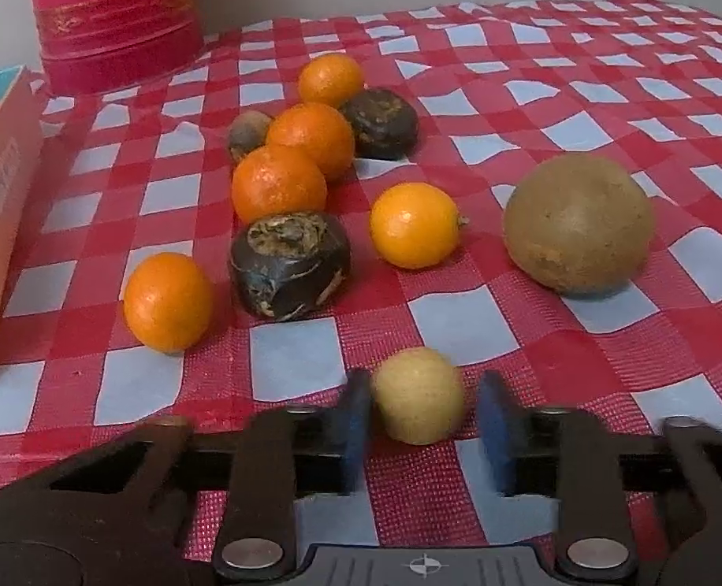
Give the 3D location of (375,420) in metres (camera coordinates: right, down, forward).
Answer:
(0.004, 0.036, 0.163)

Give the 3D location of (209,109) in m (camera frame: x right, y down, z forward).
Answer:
(-0.103, -0.119, 0.369)

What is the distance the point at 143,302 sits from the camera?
18.2 centimetres

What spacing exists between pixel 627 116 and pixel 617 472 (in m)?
0.307

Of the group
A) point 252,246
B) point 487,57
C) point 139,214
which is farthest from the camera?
point 487,57

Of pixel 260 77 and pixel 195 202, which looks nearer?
pixel 195 202

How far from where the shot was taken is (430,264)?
8.50 inches

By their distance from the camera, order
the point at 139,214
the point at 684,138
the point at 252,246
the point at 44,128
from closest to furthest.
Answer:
the point at 252,246, the point at 139,214, the point at 684,138, the point at 44,128

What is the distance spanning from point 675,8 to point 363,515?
69.1cm

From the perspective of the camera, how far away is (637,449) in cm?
8.9

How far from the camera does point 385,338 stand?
19.5 centimetres

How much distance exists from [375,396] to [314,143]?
14.0cm

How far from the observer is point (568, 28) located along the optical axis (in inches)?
18.73

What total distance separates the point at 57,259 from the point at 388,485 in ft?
0.615

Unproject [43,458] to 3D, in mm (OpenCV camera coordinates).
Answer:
(-101, 53, 162)

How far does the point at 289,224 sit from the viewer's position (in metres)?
0.200

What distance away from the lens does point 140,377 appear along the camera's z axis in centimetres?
18.8

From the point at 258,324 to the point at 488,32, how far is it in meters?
0.349

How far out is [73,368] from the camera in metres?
0.193

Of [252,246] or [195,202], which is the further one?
[195,202]

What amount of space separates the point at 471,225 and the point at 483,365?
3.08 inches

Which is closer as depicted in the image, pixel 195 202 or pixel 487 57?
pixel 195 202

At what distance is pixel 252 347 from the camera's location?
0.643 feet
